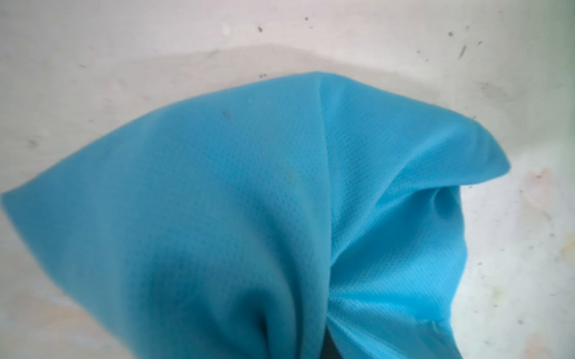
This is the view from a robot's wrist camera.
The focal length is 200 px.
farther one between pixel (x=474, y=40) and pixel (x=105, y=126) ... Pixel (x=474, y=40)
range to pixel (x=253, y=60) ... 0.097 metres
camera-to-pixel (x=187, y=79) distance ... 0.090 metres
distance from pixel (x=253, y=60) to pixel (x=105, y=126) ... 0.069 metres
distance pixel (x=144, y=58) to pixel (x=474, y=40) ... 0.203 metres
